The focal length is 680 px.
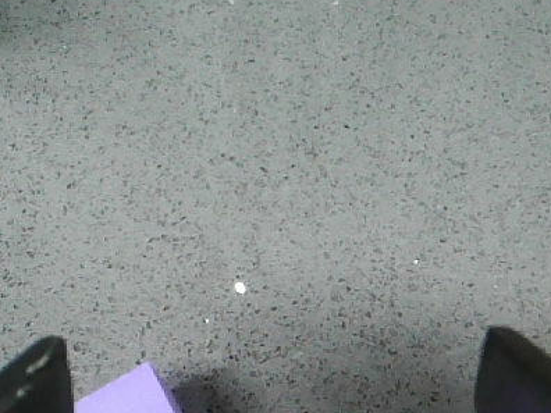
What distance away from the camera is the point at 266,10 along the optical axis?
385mm

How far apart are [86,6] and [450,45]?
0.668 ft

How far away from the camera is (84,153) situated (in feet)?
1.139

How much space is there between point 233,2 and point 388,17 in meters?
0.088

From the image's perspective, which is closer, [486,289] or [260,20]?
[486,289]

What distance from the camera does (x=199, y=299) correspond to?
31.6 cm

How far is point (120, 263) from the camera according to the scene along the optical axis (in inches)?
12.72

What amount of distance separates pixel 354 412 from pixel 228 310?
2.79 inches

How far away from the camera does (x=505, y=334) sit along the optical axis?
11.3cm

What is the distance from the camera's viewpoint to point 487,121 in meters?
0.357

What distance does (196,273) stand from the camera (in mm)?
321

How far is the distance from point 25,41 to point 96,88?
5.2 centimetres

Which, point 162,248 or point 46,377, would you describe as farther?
point 162,248

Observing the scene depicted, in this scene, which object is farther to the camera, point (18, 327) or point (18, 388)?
point (18, 327)

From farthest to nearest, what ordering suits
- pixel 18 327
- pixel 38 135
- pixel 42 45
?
pixel 42 45
pixel 38 135
pixel 18 327

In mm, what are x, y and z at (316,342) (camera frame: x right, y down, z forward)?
(18, 61, 309)

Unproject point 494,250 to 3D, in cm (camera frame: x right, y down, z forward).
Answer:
(10.4, 2.1, 32.7)

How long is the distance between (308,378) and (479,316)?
0.274 feet

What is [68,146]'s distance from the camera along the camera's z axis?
0.349m

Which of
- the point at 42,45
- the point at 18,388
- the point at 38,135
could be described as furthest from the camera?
the point at 42,45

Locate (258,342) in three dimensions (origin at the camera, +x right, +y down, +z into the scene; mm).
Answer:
(-8, 61, 309)

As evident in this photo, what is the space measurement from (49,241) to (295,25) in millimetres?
176

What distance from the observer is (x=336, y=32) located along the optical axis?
0.380 meters
